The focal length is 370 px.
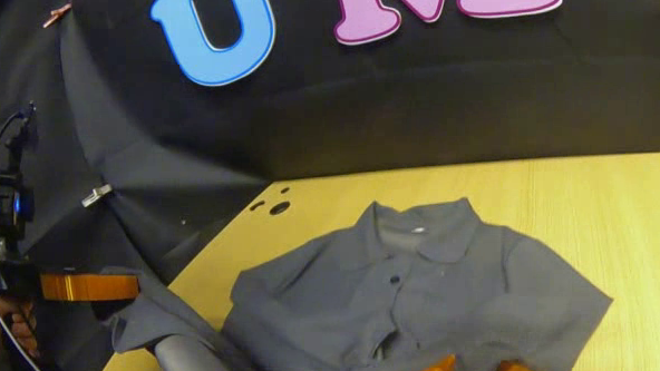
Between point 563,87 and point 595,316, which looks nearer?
point 595,316

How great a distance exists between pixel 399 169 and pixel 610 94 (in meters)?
0.453

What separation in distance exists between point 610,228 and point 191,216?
0.981m

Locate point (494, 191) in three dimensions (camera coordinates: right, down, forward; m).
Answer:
(0.274, 0.009, 0.555)

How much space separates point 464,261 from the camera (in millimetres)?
406

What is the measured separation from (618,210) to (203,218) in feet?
3.213

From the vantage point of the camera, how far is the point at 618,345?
22.4cm

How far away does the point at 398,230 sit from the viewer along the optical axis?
52.9cm

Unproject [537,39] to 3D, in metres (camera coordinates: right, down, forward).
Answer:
(0.282, -0.256, 0.424)

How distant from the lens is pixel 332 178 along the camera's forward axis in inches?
33.26

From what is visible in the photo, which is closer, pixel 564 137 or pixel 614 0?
pixel 614 0

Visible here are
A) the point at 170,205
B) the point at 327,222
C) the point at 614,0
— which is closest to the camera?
the point at 614,0

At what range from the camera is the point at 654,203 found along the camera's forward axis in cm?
35.4

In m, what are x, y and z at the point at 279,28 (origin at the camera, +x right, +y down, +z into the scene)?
(-0.117, -0.317, 0.600)

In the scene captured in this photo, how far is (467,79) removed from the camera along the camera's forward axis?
52.9cm

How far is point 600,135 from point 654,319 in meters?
0.401

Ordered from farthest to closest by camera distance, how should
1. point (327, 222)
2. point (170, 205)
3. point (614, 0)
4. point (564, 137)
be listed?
point (170, 205)
point (327, 222)
point (564, 137)
point (614, 0)

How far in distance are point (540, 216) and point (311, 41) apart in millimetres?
506

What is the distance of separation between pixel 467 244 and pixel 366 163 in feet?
1.240

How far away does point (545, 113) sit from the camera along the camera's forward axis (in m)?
0.508

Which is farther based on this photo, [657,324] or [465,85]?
[465,85]

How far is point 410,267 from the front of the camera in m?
0.434

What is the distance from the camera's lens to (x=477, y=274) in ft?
1.225
